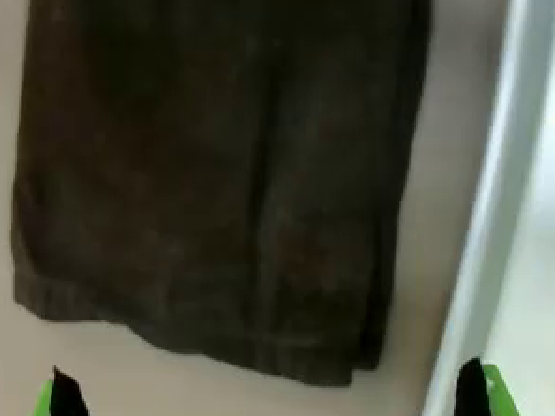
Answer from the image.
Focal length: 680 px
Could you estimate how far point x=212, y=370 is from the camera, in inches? 10.9in
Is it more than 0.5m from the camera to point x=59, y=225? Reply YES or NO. NO
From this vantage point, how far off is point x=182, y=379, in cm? 28.1cm
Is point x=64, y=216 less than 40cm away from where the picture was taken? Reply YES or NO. YES
